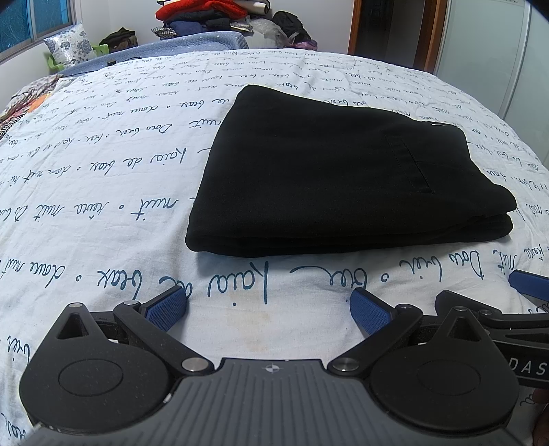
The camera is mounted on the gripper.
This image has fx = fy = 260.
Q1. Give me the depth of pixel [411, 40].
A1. approximately 227.2cm

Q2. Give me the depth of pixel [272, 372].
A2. approximately 6.1cm

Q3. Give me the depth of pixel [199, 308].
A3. approximately 14.2cm

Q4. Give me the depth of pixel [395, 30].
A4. approximately 248.8cm

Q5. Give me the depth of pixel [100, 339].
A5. approximately 6.4cm

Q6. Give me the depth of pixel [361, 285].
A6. approximately 15.3cm

